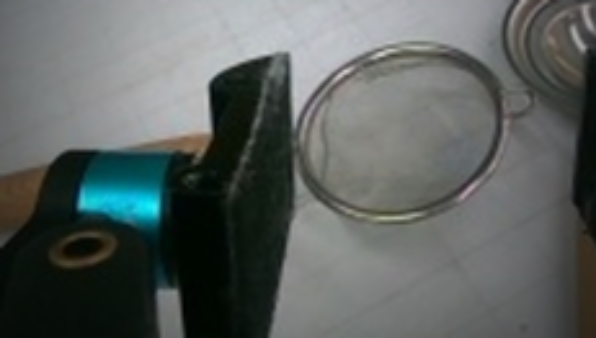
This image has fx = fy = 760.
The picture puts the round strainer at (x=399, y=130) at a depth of 27 cm.
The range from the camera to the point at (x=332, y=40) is 30 cm.
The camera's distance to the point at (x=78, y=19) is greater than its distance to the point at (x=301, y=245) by 10 cm.
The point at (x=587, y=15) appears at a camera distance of 26 cm.
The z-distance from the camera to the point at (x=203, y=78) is 31 cm.
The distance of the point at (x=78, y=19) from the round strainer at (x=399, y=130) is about 17 cm.
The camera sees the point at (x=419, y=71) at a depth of 28 cm.
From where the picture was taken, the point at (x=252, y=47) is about 31 cm away.
